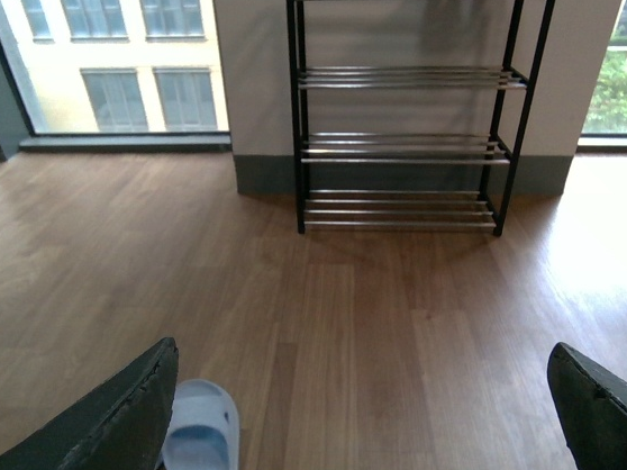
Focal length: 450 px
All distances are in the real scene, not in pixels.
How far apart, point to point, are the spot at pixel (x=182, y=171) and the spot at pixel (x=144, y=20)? 51.7cm
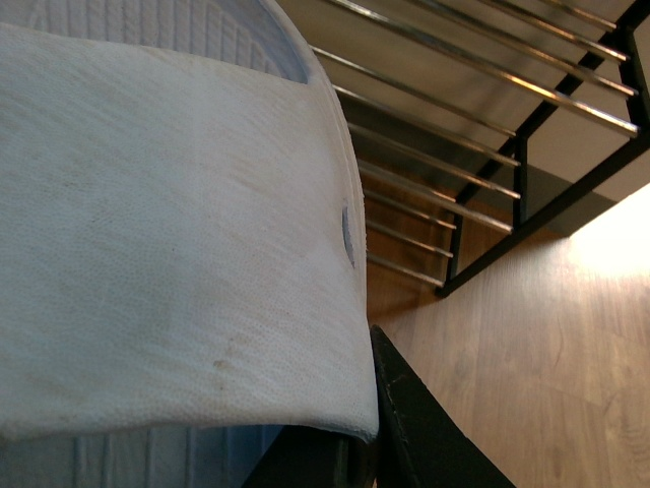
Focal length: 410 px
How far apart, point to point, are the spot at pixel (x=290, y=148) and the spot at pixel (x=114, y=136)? 3.1cm
